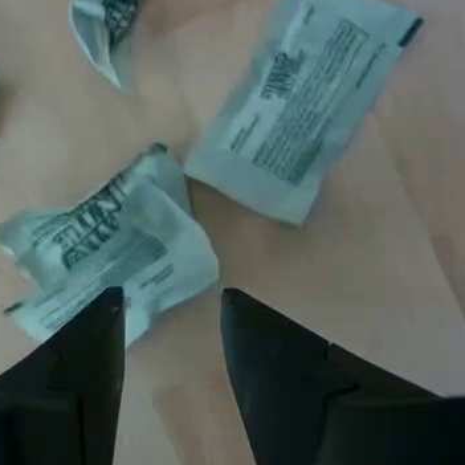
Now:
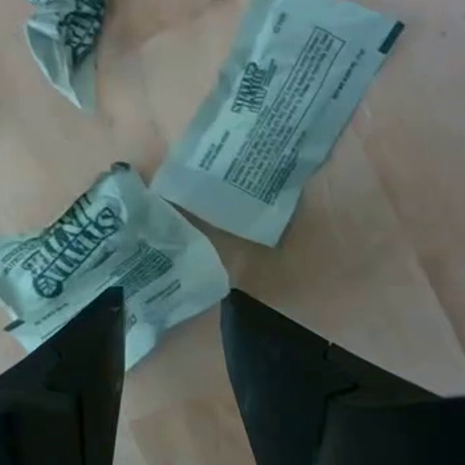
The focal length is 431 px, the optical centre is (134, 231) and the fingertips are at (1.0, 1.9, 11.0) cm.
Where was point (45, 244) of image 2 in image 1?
[79, 219]
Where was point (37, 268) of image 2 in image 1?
[69, 242]
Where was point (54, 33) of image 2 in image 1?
[102, 14]
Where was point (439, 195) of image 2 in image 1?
[448, 181]
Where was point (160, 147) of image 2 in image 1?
[192, 129]
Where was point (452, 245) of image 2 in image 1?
[459, 229]
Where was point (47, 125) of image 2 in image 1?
[81, 104]
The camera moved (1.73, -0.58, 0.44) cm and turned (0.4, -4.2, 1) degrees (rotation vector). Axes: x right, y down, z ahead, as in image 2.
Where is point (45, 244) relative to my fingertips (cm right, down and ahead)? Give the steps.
Match in image 1: (79, 219)
Lens distortion: small
Without the rotation = (79, 219) rotated by (-0.4, 4.2, -1) degrees = (111, 223)
Shift in x = 111 - 45 = 66 px
Pixels from centre = 111 - 134 = -23 px
Depth = (focal length × move right - pixels from centre × move ahead) / shift = (431 × 1.73 - (-23) × 0.44) / 66 = (745.63 - (-10.12)) / 66 = 755.75 / 66 = 11.5 cm
Right of the camera = (x - centre x) × depth / focal length = (45 - 134) × 11.5 / 431 = -2.4 cm
Down from the camera = (y - centre y) × depth / focal length = (244 - 231) × 11.5 / 431 = 0.3 cm
From the fingertips = (right, down, depth) - fingertips = (-2.4, 0.3, 11.5) - (1.0, 1.9, 11.0) = (-3.4, -1.6, 0.5) cm
Between the fingers? maybe
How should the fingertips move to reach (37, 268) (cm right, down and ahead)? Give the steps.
Match in image 1: (69, 242)
Lens distortion: small
Without the rotation = (69, 242) rotated by (-0.4, 4.2, -1) degrees = (101, 246)
Shift in x = 101 - 37 = 64 px
Pixels from centre = 101 - 134 = -33 px
Depth = (focal length × move right - pixels from centre × move ahead) / shift = (431 × 1.73 - (-33) × 0.44) / 64 = (745.63 - (-14.52)) / 64 = 760.15 / 64 = 11.9 cm
Right of the camera = (x - centre x) × depth / focal length = (37 - 134) × 11.9 / 431 = -2.7 cm
Down from the camera = (y - centre y) × depth / focal length = (268 - 231) × 11.9 / 431 = 1.0 cm
From the fingertips = (right, down, depth) - fingertips = (-2.7, 1.0, 11.9) - (1.0, 1.9, 11.0) = (-3.7, -0.9, 0.9) cm
Between the fingers? maybe
